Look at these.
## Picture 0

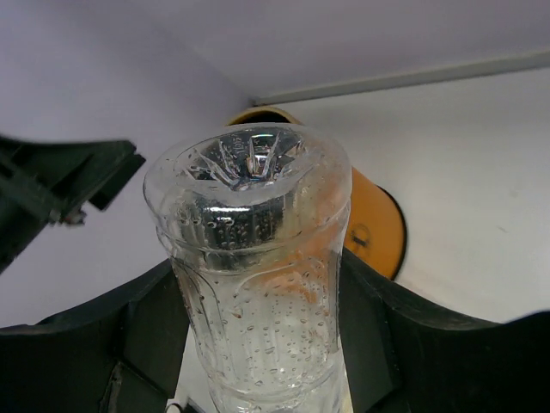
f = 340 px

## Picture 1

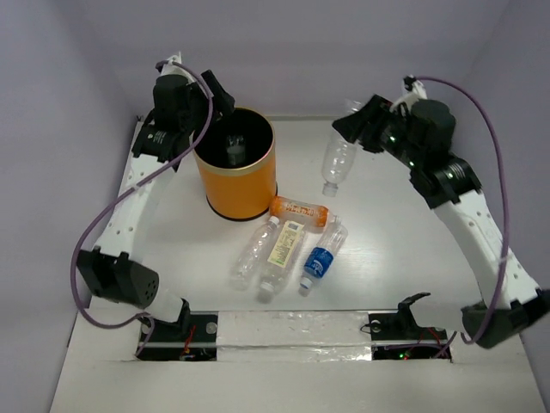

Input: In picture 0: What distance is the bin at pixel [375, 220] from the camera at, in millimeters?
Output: Estimated at 418 mm.
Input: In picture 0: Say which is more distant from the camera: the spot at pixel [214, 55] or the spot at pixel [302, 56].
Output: The spot at pixel [214, 55] is further away.
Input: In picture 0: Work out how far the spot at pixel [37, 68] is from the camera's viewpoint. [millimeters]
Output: 599 mm, roughly.
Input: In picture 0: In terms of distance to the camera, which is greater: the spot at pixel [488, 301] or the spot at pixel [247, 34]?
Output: Looks like the spot at pixel [247, 34].
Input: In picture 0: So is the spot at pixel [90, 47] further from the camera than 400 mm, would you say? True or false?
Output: True
